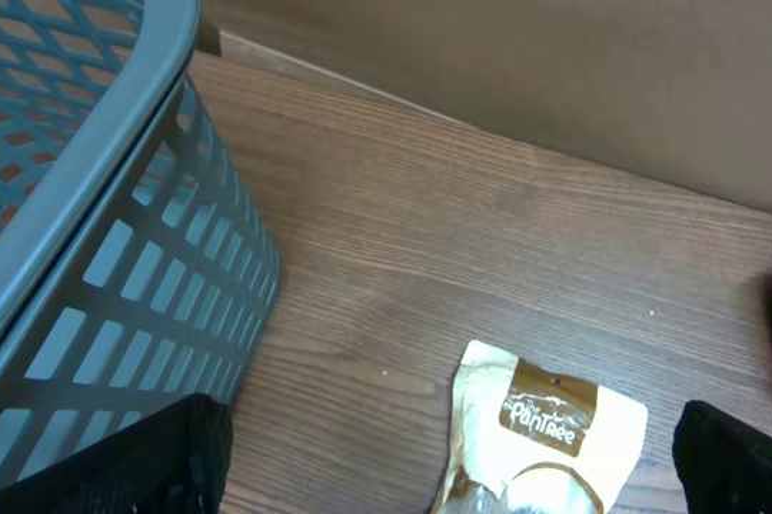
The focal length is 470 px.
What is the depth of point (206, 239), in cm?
24.4
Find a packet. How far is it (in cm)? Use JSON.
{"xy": [546, 434], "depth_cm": 35.9}
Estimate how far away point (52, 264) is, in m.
0.14
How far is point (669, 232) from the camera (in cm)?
44.4
